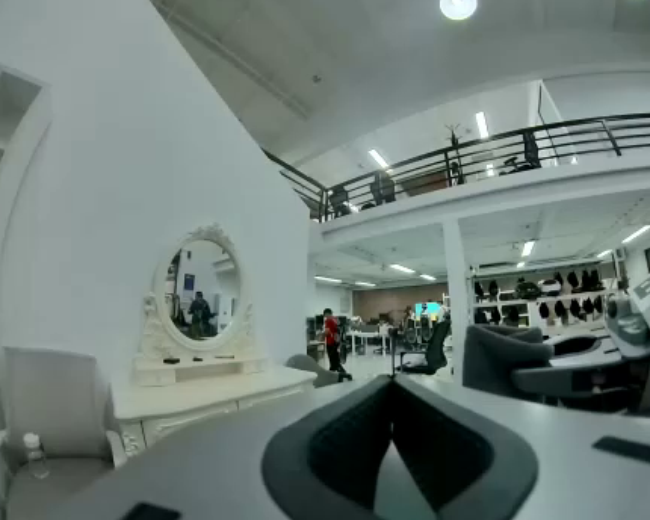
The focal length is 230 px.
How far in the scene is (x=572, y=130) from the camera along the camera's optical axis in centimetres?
191.3

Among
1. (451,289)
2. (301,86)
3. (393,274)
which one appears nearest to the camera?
(451,289)

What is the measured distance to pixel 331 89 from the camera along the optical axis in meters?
3.957

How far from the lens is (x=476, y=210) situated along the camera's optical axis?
8.381 ft

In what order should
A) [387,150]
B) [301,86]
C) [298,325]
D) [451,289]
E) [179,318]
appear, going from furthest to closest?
1. [387,150]
2. [301,86]
3. [451,289]
4. [298,325]
5. [179,318]

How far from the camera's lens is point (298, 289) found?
6.054ft

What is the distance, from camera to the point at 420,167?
3456 millimetres

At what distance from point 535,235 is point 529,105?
2.852m

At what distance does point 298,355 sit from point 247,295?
23.95 inches

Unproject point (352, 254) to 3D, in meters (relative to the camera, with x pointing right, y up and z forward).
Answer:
(0.634, 0.123, 5.242)

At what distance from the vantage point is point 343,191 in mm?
4536

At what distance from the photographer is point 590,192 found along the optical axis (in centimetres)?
154.1

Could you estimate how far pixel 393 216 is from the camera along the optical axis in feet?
11.228

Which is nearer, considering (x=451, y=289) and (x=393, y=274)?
(x=451, y=289)

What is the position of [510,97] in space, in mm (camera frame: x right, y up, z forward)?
(3464, 3359, 2976)

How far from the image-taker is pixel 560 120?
2139 mm

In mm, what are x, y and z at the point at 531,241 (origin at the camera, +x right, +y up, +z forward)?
(3845, 377, 3174)

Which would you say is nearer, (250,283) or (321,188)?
(250,283)

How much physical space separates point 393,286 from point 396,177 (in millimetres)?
3361

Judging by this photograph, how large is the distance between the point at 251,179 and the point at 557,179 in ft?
11.189

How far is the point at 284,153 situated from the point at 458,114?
13.328ft

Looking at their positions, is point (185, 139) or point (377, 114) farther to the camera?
point (377, 114)

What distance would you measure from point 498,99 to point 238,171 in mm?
4935
